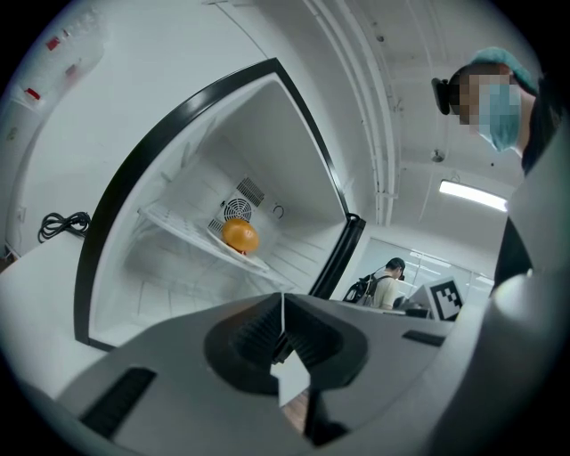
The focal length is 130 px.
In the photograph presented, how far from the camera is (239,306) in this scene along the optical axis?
0.254 ft

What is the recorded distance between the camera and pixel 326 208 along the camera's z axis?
1.190ft

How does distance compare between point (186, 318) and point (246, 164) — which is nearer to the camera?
point (186, 318)

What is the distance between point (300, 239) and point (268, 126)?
314mm

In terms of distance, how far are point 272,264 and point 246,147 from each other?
348 mm

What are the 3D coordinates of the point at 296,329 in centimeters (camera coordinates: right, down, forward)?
(0.8, 7.9, 8.9)

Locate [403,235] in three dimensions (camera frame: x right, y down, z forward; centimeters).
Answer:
(275.3, 18.3, 255.4)

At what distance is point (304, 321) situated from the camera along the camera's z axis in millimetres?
80

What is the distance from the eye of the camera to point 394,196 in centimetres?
194.3

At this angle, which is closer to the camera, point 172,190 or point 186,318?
point 186,318

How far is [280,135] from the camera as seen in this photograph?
222 millimetres

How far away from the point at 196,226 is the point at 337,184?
332 millimetres

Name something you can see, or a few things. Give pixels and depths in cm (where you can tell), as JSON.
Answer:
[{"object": "bun", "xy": [240, 237], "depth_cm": 25.5}, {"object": "power cord", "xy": [62, 223]}]

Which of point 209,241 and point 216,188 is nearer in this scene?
point 209,241

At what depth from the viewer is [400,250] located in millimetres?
2507

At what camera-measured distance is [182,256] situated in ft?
0.921

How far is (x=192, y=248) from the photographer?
297 millimetres

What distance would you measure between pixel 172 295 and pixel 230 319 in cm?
30.6
